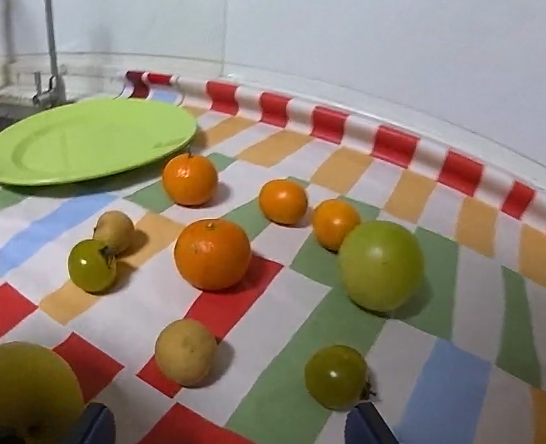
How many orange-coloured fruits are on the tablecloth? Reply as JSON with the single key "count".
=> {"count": 4}
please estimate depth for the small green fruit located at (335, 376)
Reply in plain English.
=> The depth is 6.1 inches.
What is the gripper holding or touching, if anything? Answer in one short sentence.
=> The gripper isn't holding anything.
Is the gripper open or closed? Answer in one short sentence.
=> The gripper is open.
